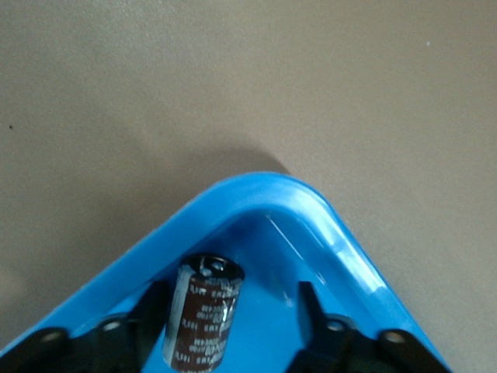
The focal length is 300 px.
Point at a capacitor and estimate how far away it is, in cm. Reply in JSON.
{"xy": [210, 281], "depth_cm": 12.5}
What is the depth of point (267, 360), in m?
0.165
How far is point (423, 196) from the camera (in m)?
0.156
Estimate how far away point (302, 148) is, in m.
0.145
